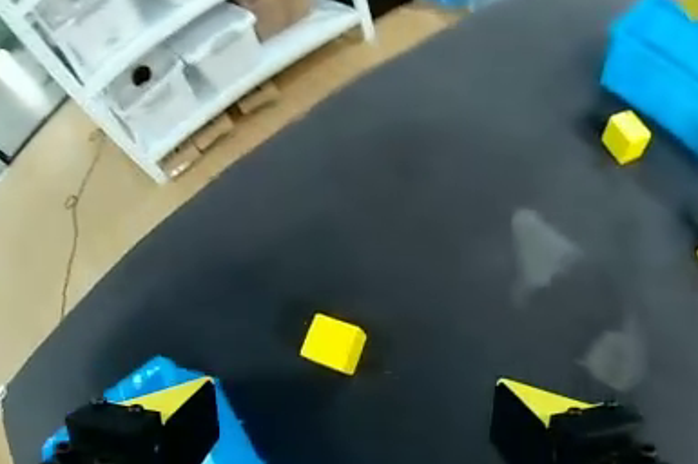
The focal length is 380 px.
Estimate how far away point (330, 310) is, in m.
0.28
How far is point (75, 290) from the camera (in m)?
1.29
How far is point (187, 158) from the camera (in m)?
1.42
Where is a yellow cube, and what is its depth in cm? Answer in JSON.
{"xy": [332, 345], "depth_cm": 23.3}
